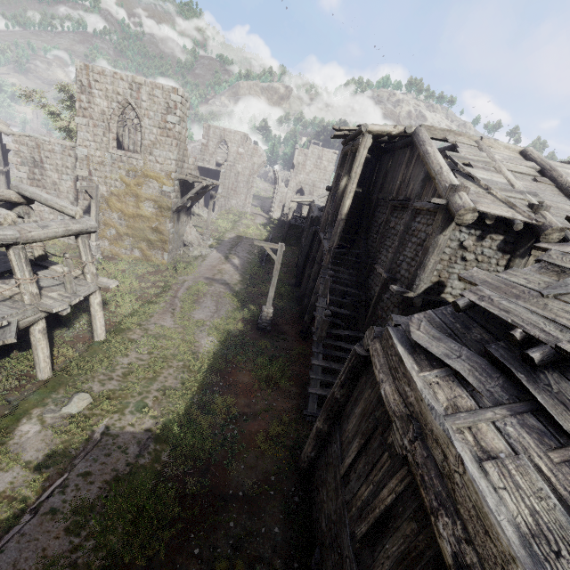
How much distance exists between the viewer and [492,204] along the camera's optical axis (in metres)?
8.34

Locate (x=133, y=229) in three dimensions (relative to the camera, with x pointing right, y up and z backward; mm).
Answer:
(-10573, 3876, -19844)

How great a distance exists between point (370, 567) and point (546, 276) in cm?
522

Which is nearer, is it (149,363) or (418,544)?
(418,544)

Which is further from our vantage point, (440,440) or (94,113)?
(94,113)

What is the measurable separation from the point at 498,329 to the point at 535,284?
0.90 metres

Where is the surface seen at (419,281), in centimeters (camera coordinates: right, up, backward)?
(422, 10, -897)

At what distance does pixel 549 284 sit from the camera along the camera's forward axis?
14.5 feet

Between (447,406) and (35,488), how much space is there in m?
8.85

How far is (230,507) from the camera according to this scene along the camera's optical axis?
23.4 feet

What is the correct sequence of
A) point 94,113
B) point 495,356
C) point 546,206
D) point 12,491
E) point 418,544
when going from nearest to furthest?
point 418,544, point 495,356, point 12,491, point 546,206, point 94,113

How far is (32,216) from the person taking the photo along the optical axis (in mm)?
10930

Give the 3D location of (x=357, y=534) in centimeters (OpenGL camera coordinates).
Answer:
(111, -383, -438)

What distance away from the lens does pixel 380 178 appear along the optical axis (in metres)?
15.8

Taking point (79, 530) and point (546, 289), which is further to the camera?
point (79, 530)

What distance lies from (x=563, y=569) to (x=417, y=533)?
5.16ft

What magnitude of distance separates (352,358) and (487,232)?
6119 millimetres

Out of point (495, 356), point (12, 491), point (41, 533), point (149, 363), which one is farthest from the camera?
point (149, 363)

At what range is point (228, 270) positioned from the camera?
870 inches

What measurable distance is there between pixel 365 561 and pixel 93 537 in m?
5.55

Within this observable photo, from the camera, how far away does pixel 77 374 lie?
9.96 m

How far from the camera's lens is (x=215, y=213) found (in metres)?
38.0

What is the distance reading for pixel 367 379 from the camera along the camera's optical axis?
5.95 m
